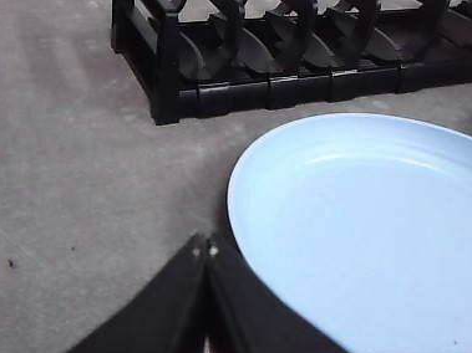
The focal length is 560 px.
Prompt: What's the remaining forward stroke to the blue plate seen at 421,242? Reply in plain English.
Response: 5.7 inches from the fingertips.

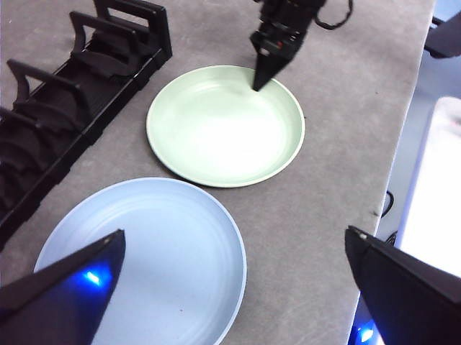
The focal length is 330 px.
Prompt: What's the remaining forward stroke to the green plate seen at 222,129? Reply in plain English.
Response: 12.4 inches from the fingertips.

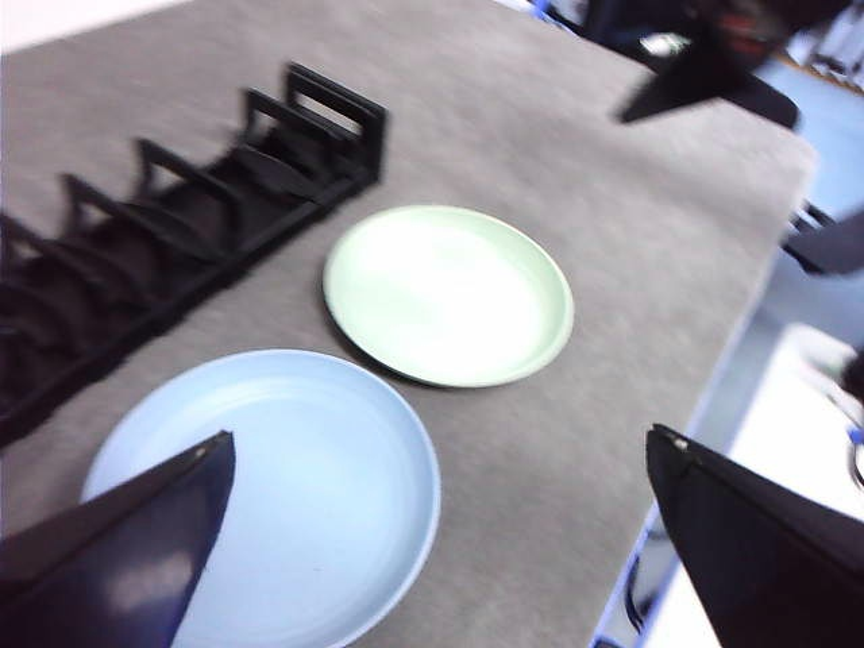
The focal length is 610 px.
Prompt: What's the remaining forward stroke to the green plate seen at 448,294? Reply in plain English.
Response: 15.0 inches from the fingertips.

